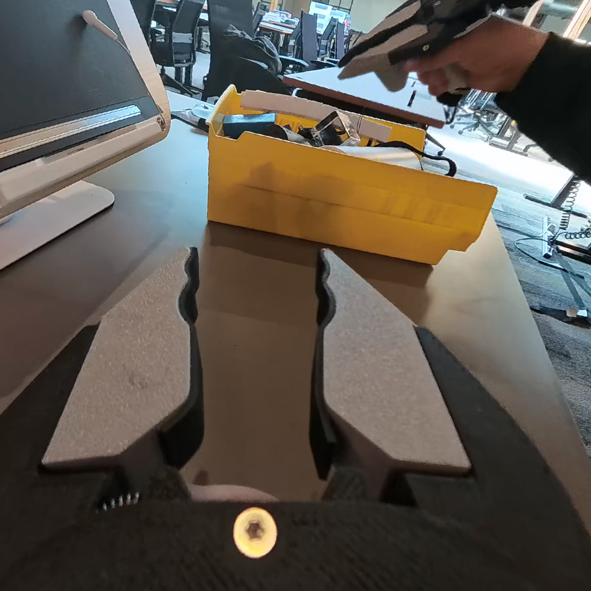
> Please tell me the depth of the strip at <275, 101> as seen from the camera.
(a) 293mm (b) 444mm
b
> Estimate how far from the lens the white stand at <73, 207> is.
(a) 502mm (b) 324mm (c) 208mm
b
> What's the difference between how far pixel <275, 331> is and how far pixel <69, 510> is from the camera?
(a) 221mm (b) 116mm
a
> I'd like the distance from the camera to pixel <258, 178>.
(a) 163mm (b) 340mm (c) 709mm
b
